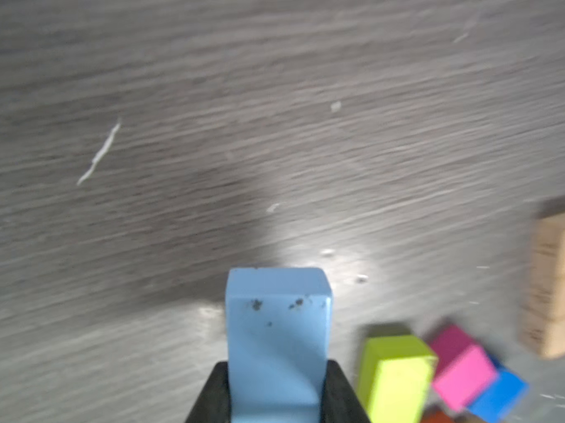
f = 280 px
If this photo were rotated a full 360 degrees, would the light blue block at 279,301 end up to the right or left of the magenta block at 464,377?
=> left
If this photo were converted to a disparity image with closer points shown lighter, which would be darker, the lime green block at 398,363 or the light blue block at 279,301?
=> the lime green block
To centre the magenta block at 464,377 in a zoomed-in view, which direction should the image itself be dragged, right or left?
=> left
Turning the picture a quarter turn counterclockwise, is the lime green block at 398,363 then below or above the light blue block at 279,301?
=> above
